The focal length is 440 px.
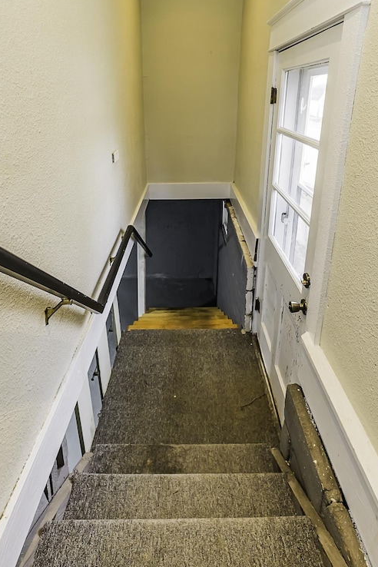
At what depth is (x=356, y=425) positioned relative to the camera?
1.15m

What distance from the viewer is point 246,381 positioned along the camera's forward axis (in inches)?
108

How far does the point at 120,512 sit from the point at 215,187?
3.49 m

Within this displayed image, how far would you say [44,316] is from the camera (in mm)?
1363

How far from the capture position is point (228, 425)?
7.98 feet

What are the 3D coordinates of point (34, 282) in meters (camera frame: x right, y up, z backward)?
(-0.39, 0.00, -1.11)

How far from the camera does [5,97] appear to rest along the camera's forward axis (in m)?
1.06

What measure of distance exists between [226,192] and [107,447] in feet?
9.93

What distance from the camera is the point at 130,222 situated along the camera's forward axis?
135 inches

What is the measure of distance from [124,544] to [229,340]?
1959 mm

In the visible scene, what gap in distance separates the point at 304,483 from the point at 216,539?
44cm

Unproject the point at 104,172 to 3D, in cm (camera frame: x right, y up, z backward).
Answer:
(-44, 58, -231)

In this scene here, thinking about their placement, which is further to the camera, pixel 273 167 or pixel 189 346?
pixel 189 346

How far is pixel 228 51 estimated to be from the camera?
13.2 feet

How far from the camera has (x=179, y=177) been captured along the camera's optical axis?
14.7 feet

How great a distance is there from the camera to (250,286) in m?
3.08

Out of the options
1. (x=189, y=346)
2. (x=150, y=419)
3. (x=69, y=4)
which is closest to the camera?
(x=69, y=4)

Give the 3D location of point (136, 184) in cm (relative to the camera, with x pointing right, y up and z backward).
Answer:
(-44, 84, -373)

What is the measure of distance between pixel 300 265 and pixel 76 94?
117 cm

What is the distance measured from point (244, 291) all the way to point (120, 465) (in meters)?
1.82

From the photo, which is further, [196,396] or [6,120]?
[196,396]

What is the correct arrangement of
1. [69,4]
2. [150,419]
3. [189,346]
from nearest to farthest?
1. [69,4]
2. [150,419]
3. [189,346]

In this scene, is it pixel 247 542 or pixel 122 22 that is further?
pixel 122 22
